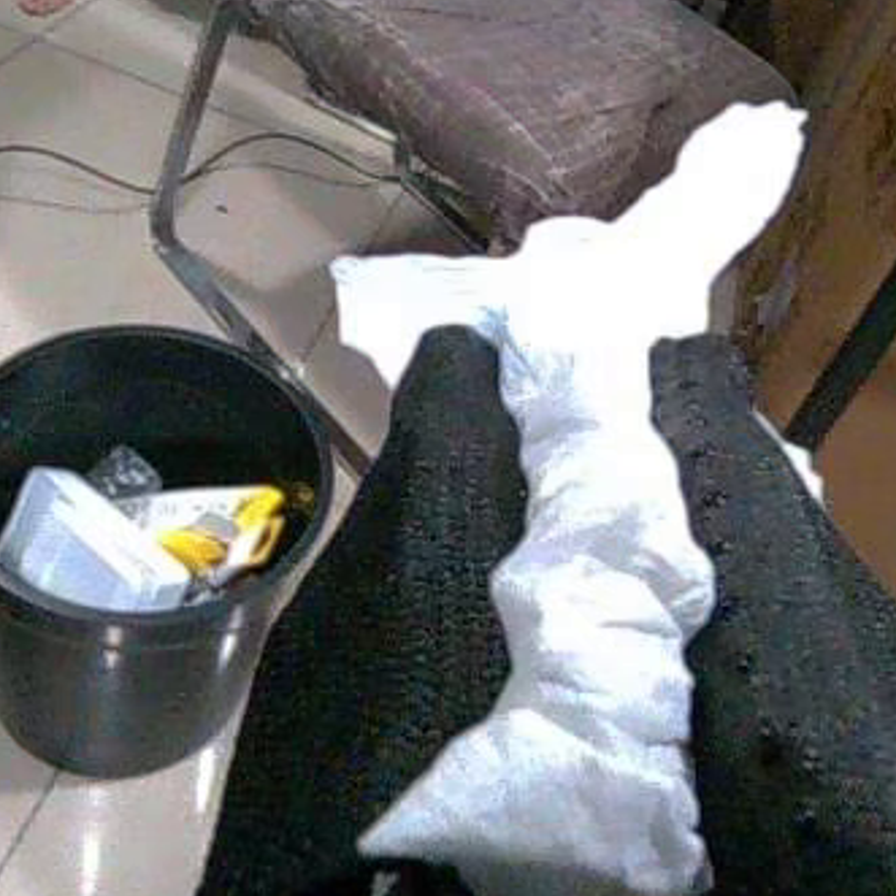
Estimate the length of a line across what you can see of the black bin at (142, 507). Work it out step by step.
Physical span: about 31.3 cm
Endpoints: (95, 332), (205, 740)
Apparent span = sqrt((205 - 95)^2 + (740 - 332)^2) = 423 px
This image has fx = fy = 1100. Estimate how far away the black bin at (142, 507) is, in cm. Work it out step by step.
Distance = focal length * physical span / apparent span = 1100 * 31.3 / 423 = 81.4 cm
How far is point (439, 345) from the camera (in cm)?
8.2
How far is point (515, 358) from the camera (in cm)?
7.9
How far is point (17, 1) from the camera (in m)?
1.466
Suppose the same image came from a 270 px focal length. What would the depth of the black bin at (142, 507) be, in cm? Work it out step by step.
Distance = focal length * physical span / apparent span = 270 * 31.3 / 423 = 20.0 cm
